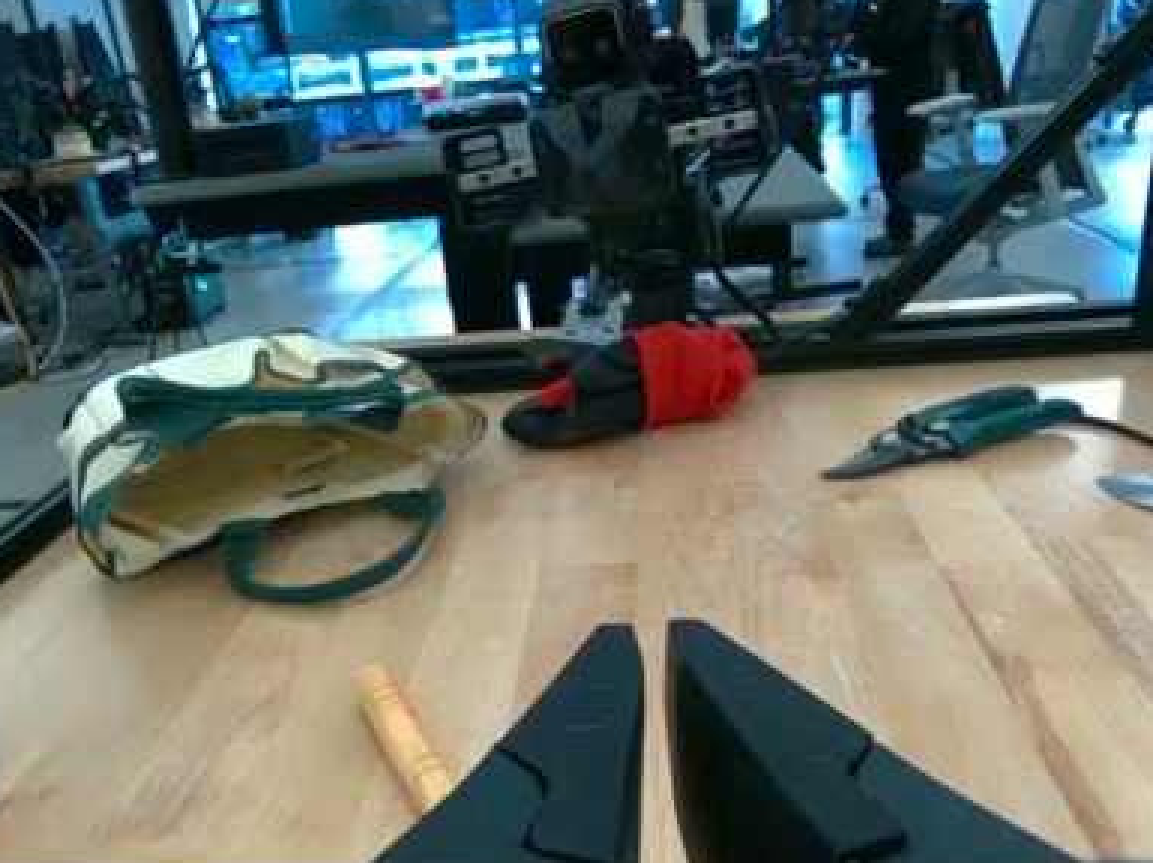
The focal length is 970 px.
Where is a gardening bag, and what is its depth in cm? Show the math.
Location: (259, 430)
Edge pixels: (66, 431), (442, 491)
Span in the image = sqrt((442 - 66)^2 + (491 - 431)^2) = 381 px
Physical span ≈ 20.7 cm
Distance from the camera = focal length * physical span / span in the image = 970 * 20.7 / 381 = 52.7 cm
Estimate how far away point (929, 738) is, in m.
0.34
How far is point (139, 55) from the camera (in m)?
1.06
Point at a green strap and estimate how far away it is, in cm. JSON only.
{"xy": [417, 504], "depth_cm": 55.5}
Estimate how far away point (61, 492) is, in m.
0.60
